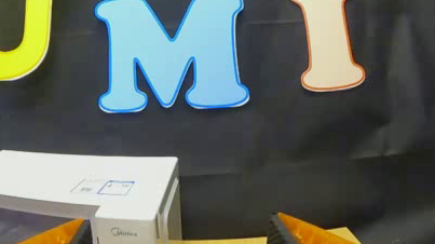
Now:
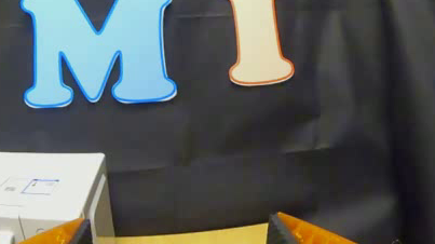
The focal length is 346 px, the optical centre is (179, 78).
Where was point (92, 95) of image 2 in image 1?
[166, 100]
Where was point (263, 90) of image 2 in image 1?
[335, 95]
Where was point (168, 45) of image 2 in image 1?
[241, 52]
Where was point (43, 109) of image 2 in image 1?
[118, 114]
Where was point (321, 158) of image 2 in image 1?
[390, 165]
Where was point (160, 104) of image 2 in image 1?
[233, 109]
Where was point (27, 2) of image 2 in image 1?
[101, 10]
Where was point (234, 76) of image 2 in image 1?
[306, 81]
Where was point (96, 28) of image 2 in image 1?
[170, 35]
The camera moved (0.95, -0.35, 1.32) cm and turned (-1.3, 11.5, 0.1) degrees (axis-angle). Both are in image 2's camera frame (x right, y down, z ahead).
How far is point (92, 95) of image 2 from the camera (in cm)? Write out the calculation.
Match in image 1: (166, 100)
Lens distortion: small
Corrected for the turn = (166, 100) rotated by (1.3, -11.5, -0.1) degrees = (95, 93)
Shift in x = 95 - 92 = 3 px, too small to triangulate
Depth ~ 75.5 cm
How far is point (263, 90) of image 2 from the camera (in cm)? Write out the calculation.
Match in image 1: (335, 95)
Lens distortion: too large to triangulate
Depth ~ 82.4 cm
